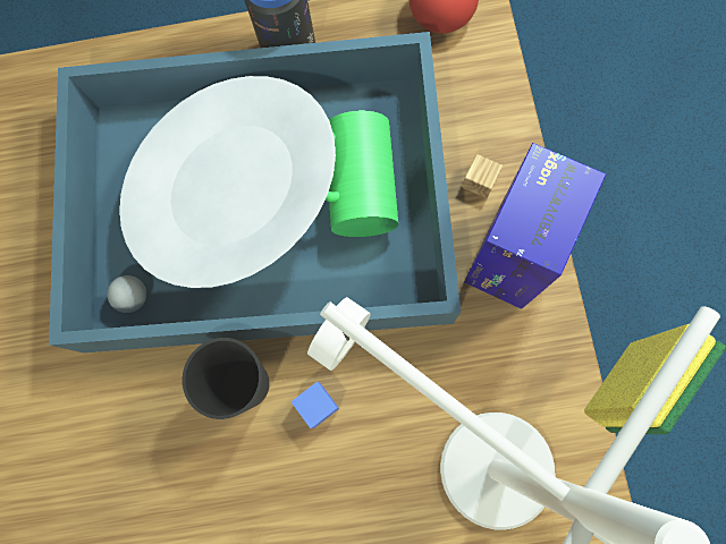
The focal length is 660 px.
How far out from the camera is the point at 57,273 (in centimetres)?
65.1

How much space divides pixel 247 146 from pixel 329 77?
13.5 centimetres

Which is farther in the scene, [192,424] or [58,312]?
[192,424]

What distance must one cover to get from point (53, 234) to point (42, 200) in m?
0.114

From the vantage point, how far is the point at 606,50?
1.485m

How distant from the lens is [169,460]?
2.229ft

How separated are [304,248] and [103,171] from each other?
9.93 inches

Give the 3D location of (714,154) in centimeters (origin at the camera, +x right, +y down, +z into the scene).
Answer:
(74.9, -25.1, 142.1)

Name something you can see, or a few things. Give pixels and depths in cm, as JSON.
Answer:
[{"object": "mug", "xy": [362, 176], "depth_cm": 66.3}, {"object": "sponge", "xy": [641, 376], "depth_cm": 41.6}, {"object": "ball", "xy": [126, 294], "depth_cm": 67.8}]

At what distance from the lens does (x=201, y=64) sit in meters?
0.697

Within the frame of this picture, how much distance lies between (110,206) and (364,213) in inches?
11.85

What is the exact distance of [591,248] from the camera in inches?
54.53

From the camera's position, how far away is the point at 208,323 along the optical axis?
634mm

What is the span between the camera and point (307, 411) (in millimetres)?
653

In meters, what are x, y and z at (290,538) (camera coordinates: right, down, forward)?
(-0.072, 0.267, 0.658)

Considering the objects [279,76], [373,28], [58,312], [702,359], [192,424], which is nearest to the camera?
[702,359]

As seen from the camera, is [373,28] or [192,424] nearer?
[192,424]

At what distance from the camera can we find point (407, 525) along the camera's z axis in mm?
657
